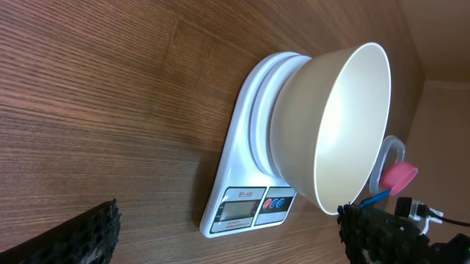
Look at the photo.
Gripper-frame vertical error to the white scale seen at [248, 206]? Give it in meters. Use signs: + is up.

-0.125

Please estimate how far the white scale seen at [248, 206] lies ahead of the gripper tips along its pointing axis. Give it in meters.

0.139

